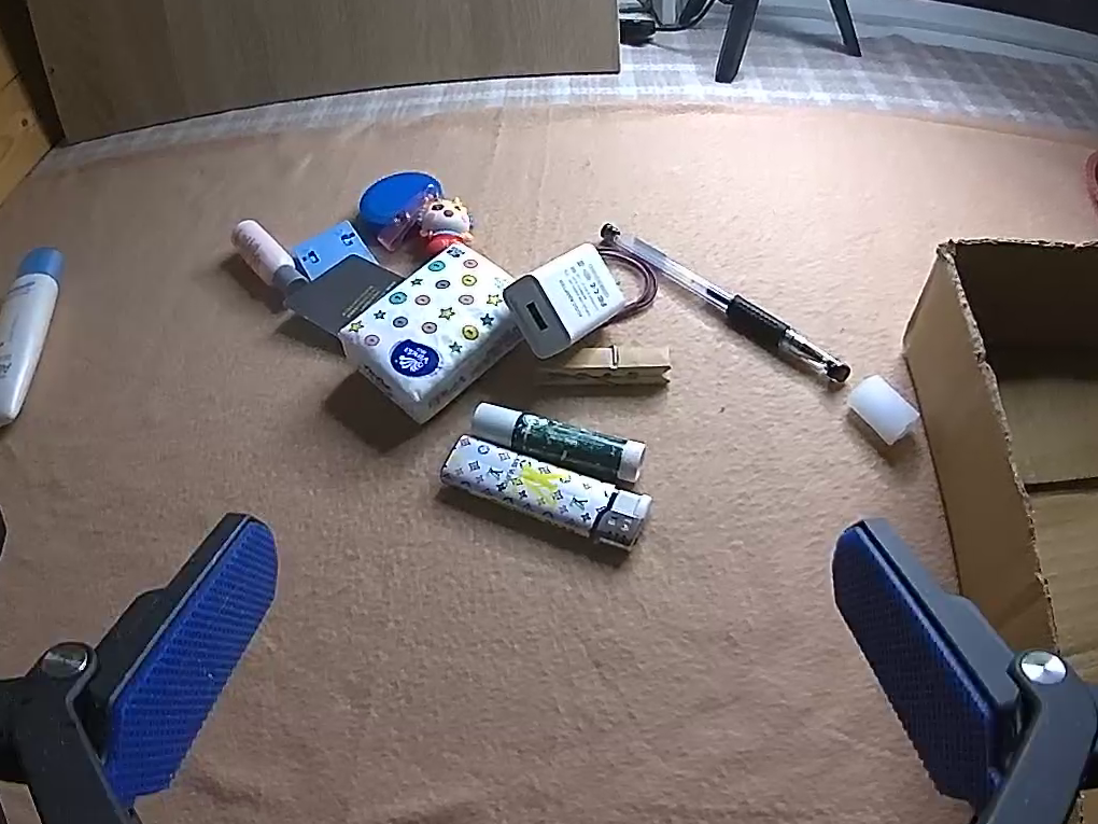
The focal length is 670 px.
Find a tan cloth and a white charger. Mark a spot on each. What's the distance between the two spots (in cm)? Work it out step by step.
Tan cloth: at (486, 751), depth: about 19.3 cm
White charger: at (563, 298), depth: about 27.7 cm
Offset in the image plane: about 15.9 cm
Depth offset = 27.7 - 19.3 = 8.4 cm
Straight-line distance = sqrt(offset in the image plane^2 + depth offset^2) = sqrt(15.9^2 + 8.4^2) = 18.0 cm
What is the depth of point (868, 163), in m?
0.387
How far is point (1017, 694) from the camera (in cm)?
5.6
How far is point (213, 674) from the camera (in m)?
0.082
